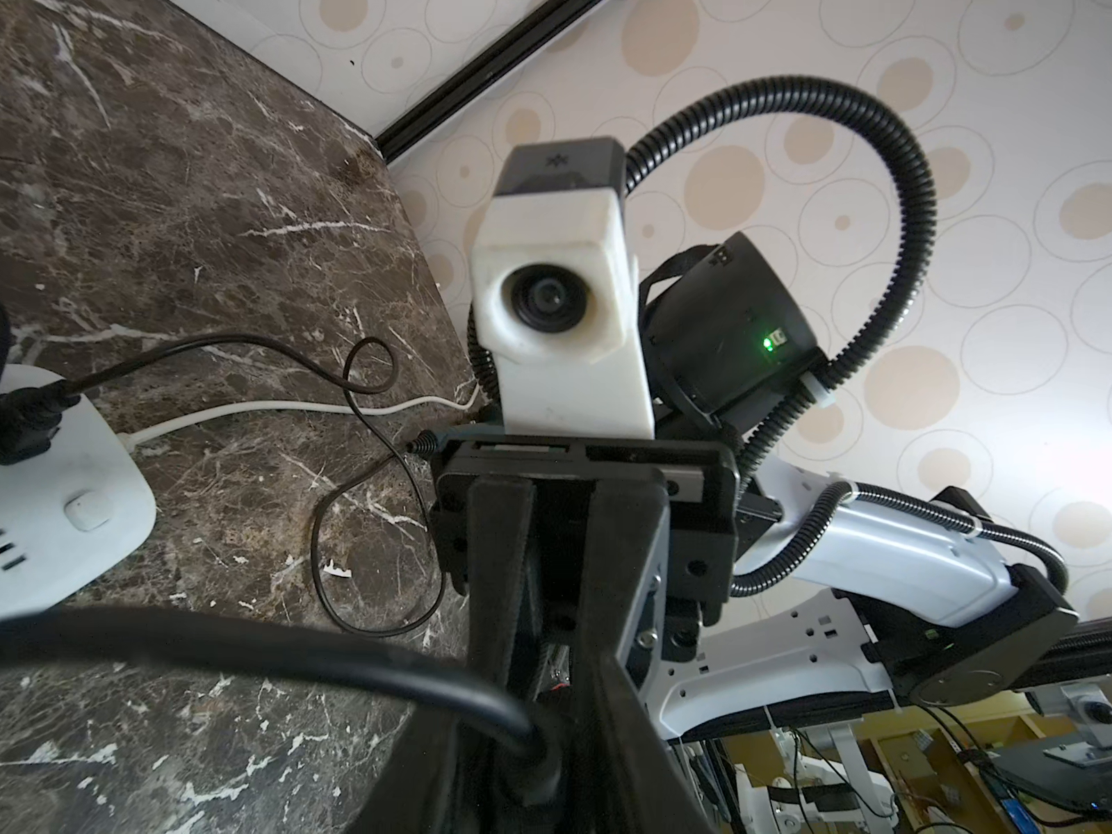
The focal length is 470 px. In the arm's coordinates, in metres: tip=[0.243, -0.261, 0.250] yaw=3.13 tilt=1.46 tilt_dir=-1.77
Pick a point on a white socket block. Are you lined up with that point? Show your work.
White socket block: pixel (43, 463)
Where the gripper would land if lowered straight down: (502, 686)
Gap right in the picture ≈ -0.069 m
Gap up in the picture ≈ 0.108 m
Picture right, in the arm's axes = (cos(yaw), sin(yaw)) = (cos(3.13), sin(3.13)) = (-1.000, 0.012)
Picture up, in the arm's axes = (-sin(yaw), cos(yaw)) = (-0.012, -1.000)
Move = gap right × picture right + gap up × picture up = -0.069 × (-1.000, 0.012) + 0.108 × (-0.012, -1.000) = (0.068, -0.109) m
Goal = tip + move = (0.243, -0.261) + (0.068, -0.109) = (0.311, -0.370) m
Distance to move = √(0.068² + (-0.109)²) = 0.128 m
Lined up (within 0.02 m)? 0.128 ≥ 0.02, so no
